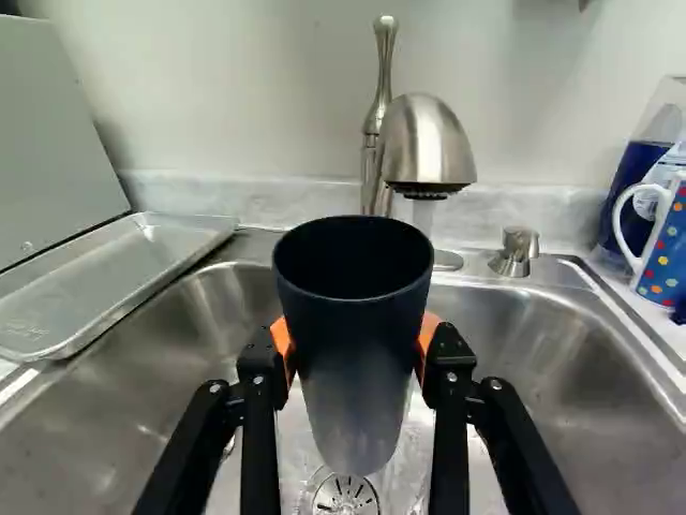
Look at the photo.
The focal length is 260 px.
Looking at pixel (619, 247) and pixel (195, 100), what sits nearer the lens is pixel (619, 247).
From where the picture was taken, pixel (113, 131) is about 46.9 cm away.
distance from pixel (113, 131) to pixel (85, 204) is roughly 16.0 cm
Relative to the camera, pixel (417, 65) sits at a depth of 34.7 cm.
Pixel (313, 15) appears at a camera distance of 34.2 cm.
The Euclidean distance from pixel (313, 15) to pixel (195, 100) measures 23.2 cm.
